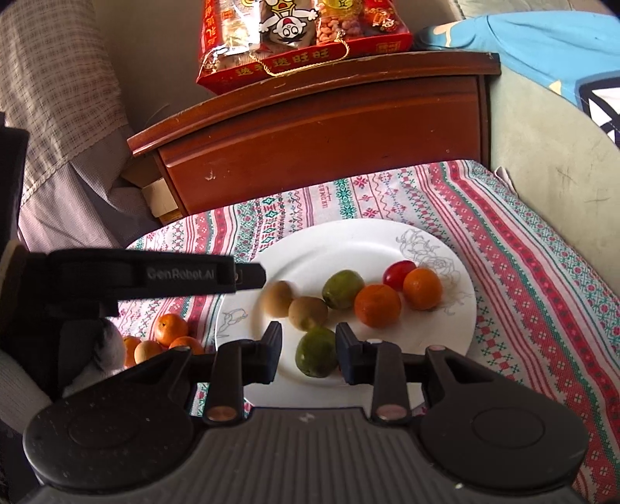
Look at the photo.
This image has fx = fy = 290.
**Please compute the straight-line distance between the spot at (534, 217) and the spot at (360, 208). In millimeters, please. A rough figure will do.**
200

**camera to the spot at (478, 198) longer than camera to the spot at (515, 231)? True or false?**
True

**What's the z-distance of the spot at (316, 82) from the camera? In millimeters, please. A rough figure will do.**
273

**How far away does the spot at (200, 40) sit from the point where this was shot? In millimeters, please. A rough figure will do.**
428

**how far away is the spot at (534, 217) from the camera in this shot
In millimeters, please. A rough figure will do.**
226

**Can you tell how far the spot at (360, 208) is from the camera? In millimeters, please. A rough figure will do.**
327

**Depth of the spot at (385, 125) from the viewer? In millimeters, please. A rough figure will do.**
313

